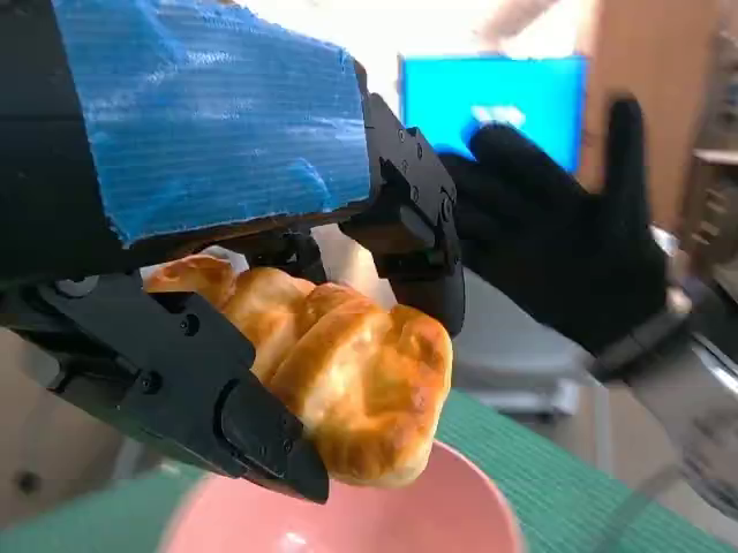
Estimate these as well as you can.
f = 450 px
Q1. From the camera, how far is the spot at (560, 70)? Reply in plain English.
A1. The camera is separated from the spot at (560, 70) by 125.6 centimeters.

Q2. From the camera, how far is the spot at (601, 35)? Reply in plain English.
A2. The camera is separated from the spot at (601, 35) by 329.6 centimeters.

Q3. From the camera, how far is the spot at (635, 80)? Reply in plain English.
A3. The camera is separated from the spot at (635, 80) by 320.8 centimeters.

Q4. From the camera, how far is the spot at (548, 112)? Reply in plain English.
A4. The camera is separated from the spot at (548, 112) by 129.0 centimeters.

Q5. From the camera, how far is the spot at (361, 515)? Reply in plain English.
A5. The camera is separated from the spot at (361, 515) by 34.8 centimeters.

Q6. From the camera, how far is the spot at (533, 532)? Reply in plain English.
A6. The camera is separated from the spot at (533, 532) by 35.9 centimeters.

